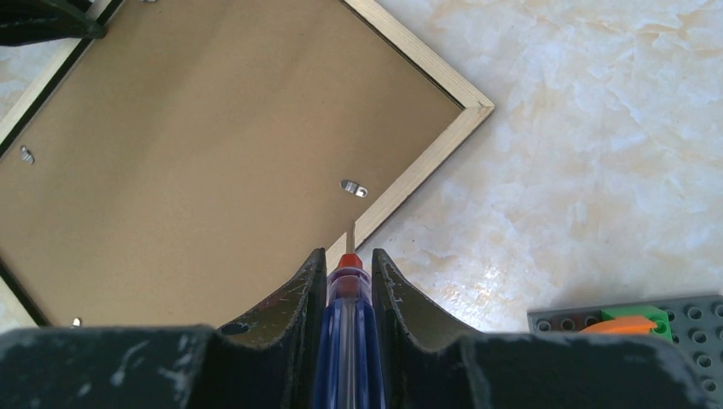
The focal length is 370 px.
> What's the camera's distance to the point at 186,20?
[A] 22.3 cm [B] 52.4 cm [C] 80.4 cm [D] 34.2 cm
[D]
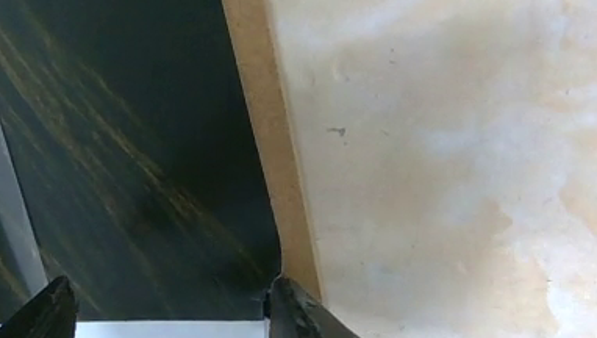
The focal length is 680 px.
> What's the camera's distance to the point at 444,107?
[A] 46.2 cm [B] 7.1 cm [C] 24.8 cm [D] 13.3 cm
[D]
